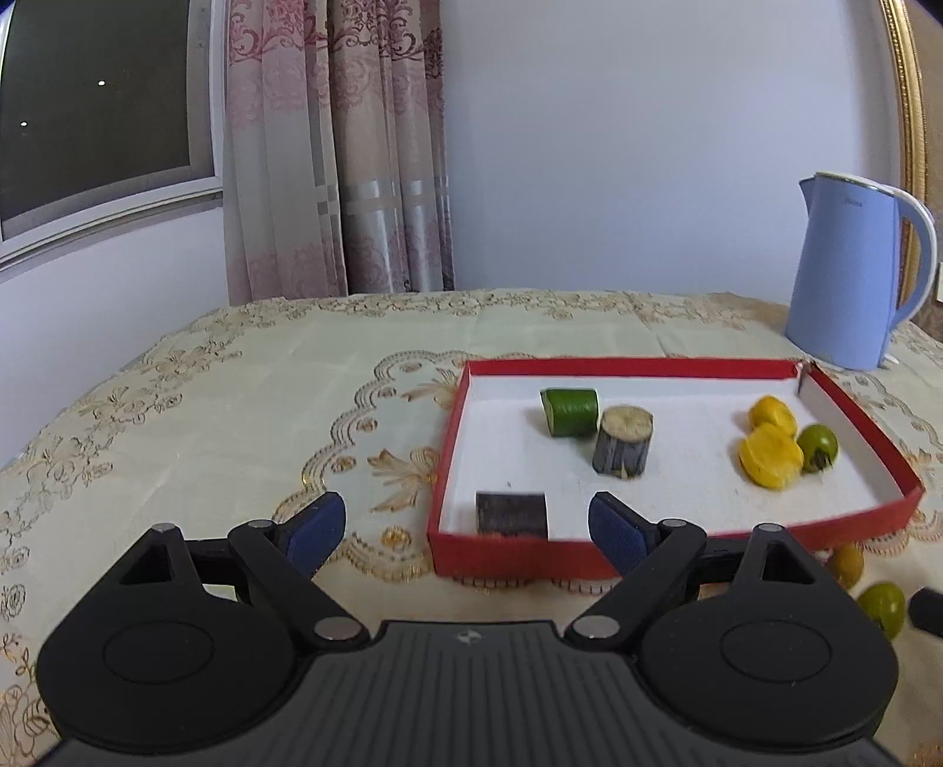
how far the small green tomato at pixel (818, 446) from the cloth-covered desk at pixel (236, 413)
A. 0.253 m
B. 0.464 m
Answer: B.
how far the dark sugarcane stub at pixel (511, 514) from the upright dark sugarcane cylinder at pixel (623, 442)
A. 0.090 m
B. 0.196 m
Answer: A.
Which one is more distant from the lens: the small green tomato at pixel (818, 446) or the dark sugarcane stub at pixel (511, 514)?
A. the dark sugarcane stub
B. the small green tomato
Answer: B.
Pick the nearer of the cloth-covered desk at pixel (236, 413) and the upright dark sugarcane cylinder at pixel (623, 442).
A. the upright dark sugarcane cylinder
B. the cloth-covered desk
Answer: A.
